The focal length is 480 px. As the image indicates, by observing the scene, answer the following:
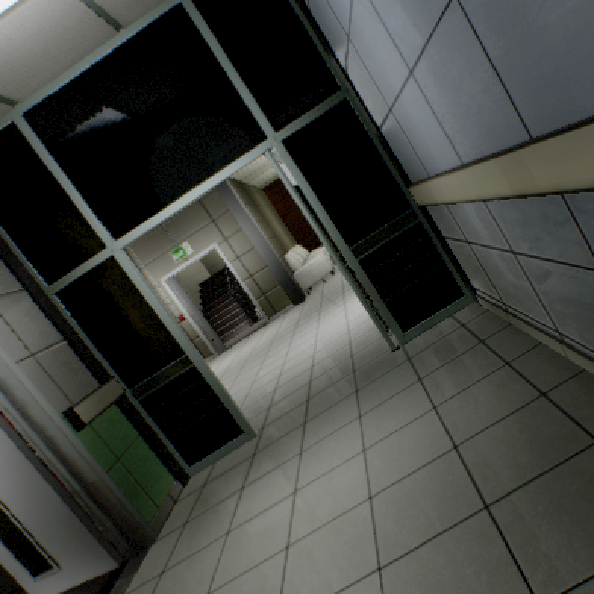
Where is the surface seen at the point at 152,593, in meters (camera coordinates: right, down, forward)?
(-0.84, 1.77, 2.96)

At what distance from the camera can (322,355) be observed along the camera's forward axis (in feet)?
18.4

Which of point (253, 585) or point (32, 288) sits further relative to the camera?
point (32, 288)

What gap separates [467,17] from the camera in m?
1.41

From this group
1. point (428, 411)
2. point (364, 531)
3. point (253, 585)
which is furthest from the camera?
point (428, 411)

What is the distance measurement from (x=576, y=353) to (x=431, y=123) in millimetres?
1330

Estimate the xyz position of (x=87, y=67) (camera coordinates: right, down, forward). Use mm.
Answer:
(-1588, -1768, 4014)

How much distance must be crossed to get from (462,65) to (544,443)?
1.52 metres

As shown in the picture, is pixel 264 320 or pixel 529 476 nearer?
pixel 529 476

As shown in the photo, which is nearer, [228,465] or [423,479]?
[423,479]

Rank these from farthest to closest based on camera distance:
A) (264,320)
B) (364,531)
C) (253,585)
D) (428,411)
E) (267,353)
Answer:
(264,320), (267,353), (428,411), (253,585), (364,531)

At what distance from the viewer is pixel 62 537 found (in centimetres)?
369

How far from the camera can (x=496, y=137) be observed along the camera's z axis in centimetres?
170

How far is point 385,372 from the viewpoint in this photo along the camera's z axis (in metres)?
3.85

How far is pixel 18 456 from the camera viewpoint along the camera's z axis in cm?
355

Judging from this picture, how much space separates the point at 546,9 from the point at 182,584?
10.3 ft

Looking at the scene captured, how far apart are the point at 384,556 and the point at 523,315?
1656 mm

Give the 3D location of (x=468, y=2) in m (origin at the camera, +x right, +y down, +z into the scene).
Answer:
(0.50, -0.84, 1.35)

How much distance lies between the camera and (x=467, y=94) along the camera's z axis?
1.73 m

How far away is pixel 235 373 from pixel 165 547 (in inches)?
182

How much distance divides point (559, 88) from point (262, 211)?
12.8m

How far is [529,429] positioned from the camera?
206 centimetres

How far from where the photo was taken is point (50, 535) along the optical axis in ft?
12.2
